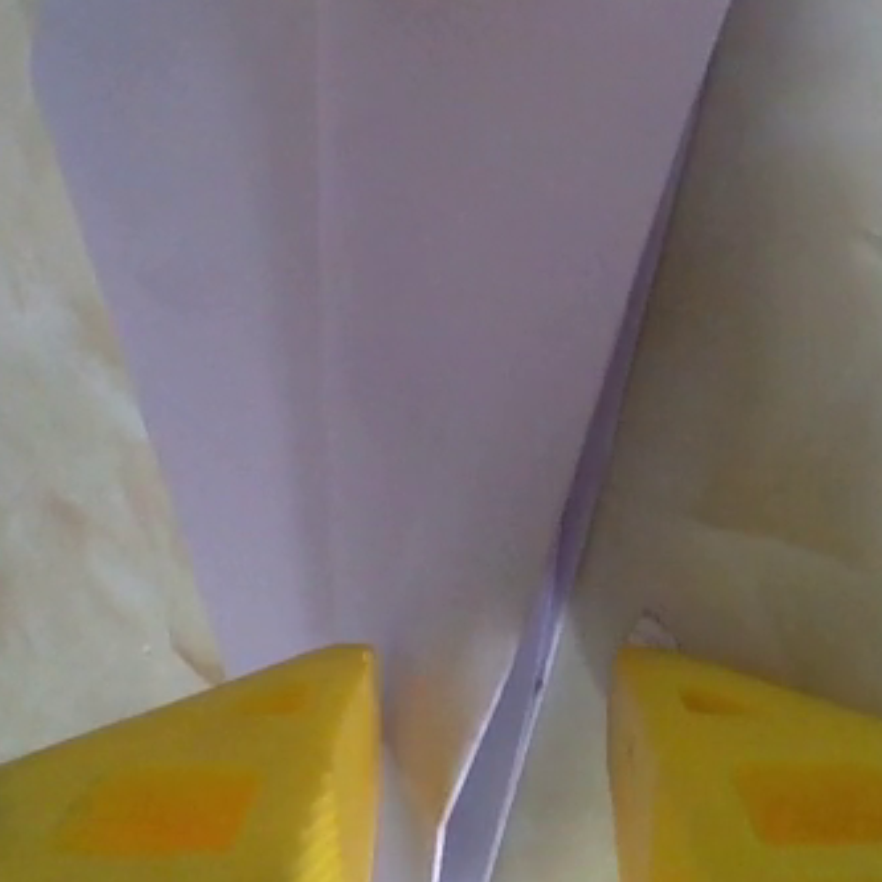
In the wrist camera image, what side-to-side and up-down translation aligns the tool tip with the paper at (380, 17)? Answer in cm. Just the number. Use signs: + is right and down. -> [-1.2, -5.2]
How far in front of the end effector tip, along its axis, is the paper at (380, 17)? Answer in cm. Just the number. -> 4.1
